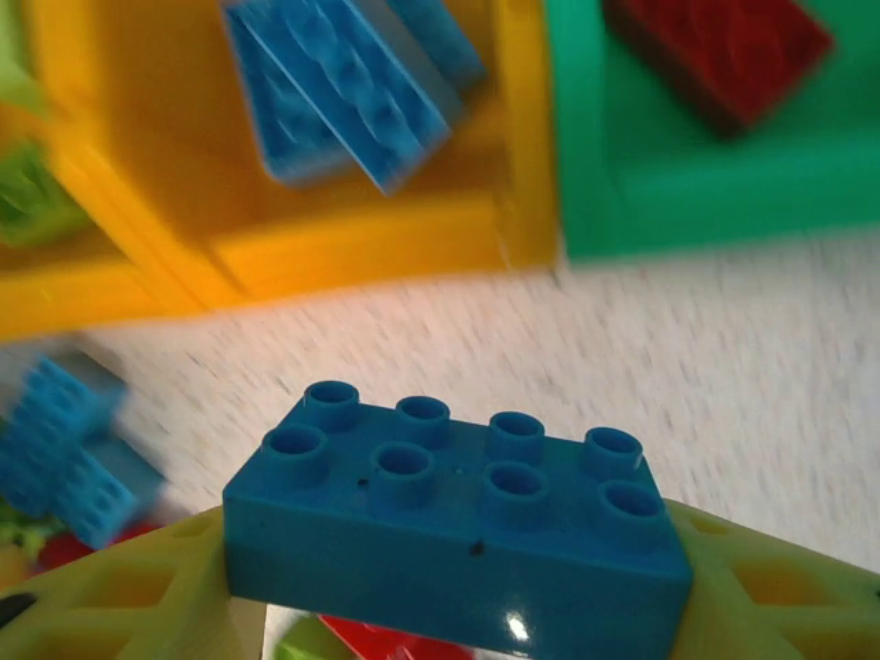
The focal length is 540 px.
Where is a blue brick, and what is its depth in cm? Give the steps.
Location: (505, 536)
Opposite edges: (230, 483), (686, 563)
Apparent size = √((686 − 230)² + (563 − 483)²) = 463 px
True size ≈ 6.2 cm
Depth = focal length × true size / apparent size = 540 × 6.2 / 463 = 7.2 cm
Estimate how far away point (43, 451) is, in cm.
21.9
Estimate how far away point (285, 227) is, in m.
0.165
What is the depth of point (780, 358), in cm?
17.6
